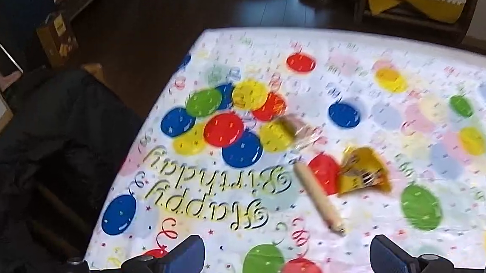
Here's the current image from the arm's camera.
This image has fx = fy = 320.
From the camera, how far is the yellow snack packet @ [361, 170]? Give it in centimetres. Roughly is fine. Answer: 29 cm
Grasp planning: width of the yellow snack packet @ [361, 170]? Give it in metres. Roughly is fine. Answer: 0.05 m
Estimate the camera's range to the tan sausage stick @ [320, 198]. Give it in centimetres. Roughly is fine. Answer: 30 cm
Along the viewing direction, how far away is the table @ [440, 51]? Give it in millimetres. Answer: 485 mm
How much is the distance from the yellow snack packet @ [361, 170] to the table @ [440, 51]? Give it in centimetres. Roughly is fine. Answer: 34 cm
